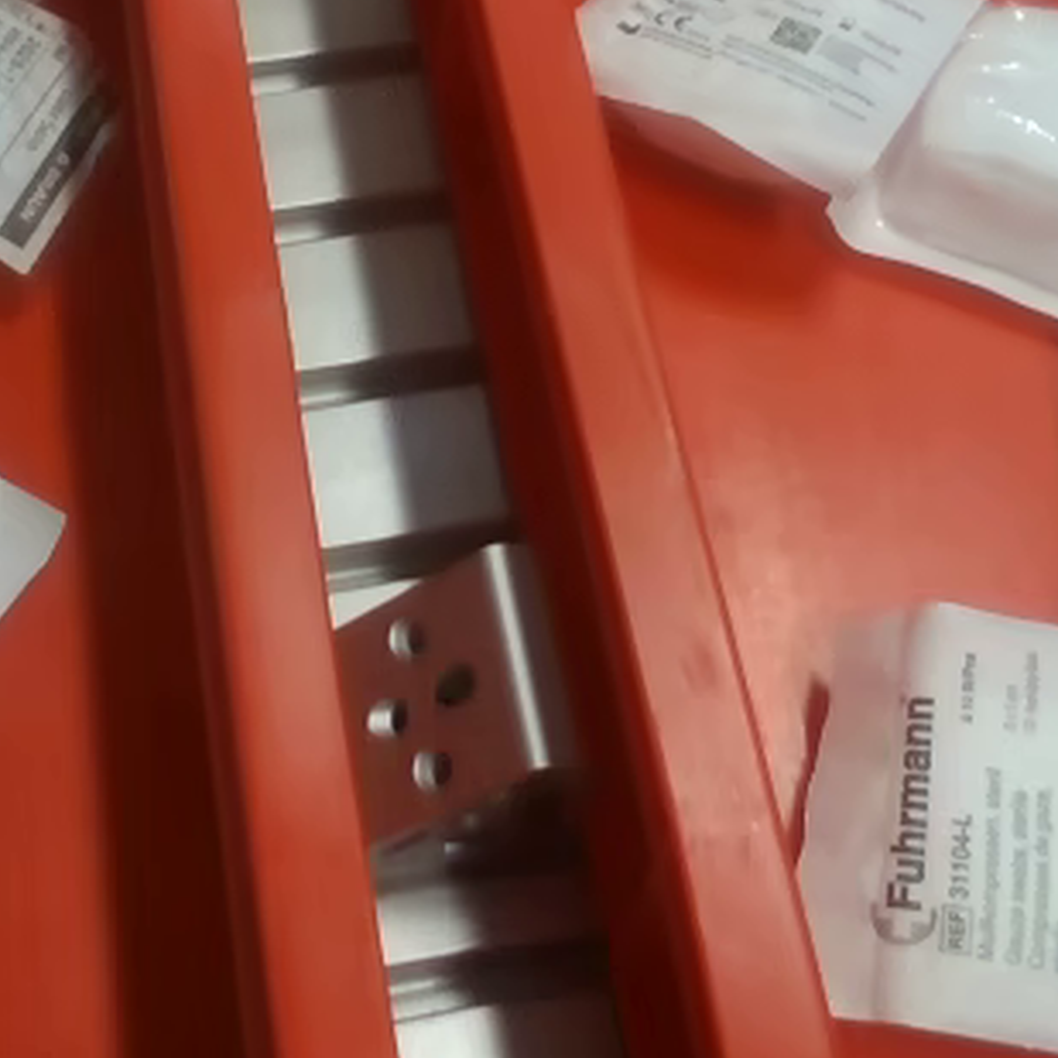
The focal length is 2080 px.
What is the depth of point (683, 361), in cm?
41.7
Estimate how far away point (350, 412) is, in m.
0.414
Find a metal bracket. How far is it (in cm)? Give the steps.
Position in the image: (446, 669)
Opposite edges: (425, 581), (479, 825)
Size in pixels = sqrt((479 - 425)**2 + (825 - 581)**2) = 250 px
True size ~ 4.2 cm
Distance = focal length * true size / size in pixels = 2080 * 4.2 / 250 = 34.9 cm
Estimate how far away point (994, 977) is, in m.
0.331
